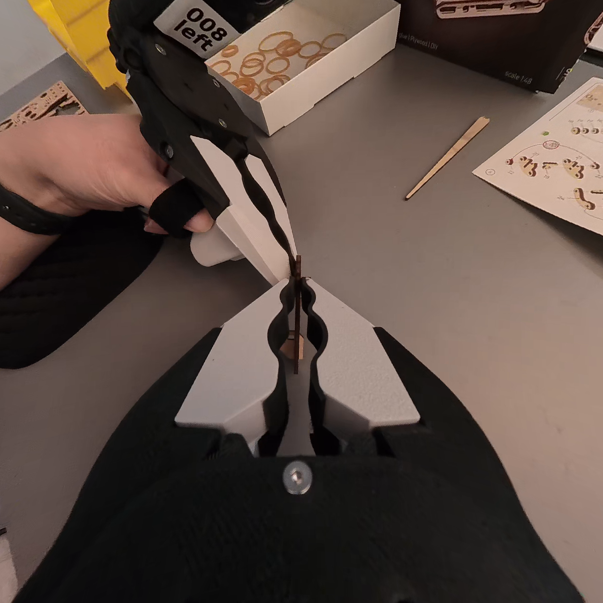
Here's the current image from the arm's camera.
Question: What depth does the camera see the surface at (434, 190) at? Measure in centimeters. No need to be exact. Return JSON.
Answer: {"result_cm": 20}

Question: What depth does the camera see the surface at (4, 2) at? Measure in centimeters. No need to be exact. Return JSON.
Answer: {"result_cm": 145}

Question: What depth does the camera see the surface at (53, 320) at? Measure in centimeters. No need to be exact. Return JSON.
Answer: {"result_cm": 20}

Question: What depth does the camera see the surface at (477, 359) at? Measure in centimeters. No need to be exact. Return JSON.
Answer: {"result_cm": 16}

Question: What depth does the camera see the surface at (513, 394) at? Measure in centimeters. No need to be exact. Return JSON.
Answer: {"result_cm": 15}

Question: What depth does the camera see the surface at (19, 74) at? Measure in centimeters. No need to be exact. Return JSON.
Answer: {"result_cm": 165}

Question: Can you tell how far the surface at (62, 490) is from the camera? Measure in centimeters. No need to be exact. Return JSON.
Answer: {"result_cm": 17}

Question: What's the length of the vector from the surface at (19, 74) to the surface at (4, 2)? Measure in centimeters. No need to be exact. Return JSON.
Answer: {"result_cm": 34}

